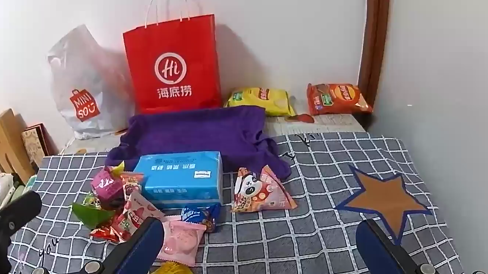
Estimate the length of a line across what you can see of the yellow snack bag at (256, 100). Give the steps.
Actual span ≈ 16.6 cm
Edges: (228, 99), (289, 103)
Span in pixels = √((289 − 228)² + (103 − 99)²) = 61 px
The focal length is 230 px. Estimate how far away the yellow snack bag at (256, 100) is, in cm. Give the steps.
Distance from the camera = focal length × actual span ÷ span in pixels = 230 × 16.6 ÷ 61 = 62.6 cm
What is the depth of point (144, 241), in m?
0.084
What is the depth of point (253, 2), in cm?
51.7
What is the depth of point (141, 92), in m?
0.532
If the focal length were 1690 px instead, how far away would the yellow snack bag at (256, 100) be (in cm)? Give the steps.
Distance from the camera = focal length × actual span ÷ span in pixels = 1690 × 16.6 ÷ 61 = 459.9 cm
